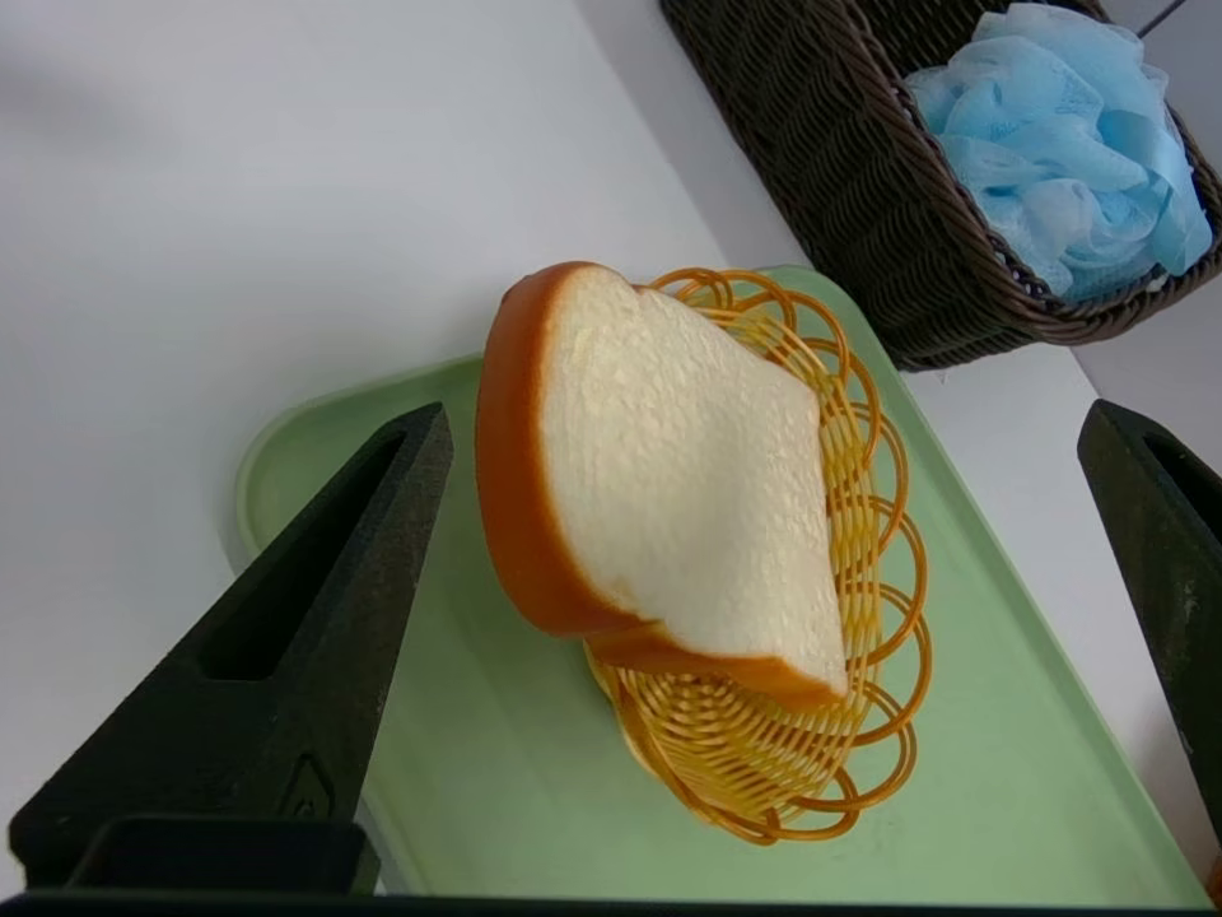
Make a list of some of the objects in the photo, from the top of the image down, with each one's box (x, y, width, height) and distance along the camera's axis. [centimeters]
bread slice: [476, 262, 370, 447]; 20.4 cm
green tray: [237, 267, 971, 640]; 23.8 cm
yellow wicker basket: [589, 269, 343, 575]; 24.6 cm

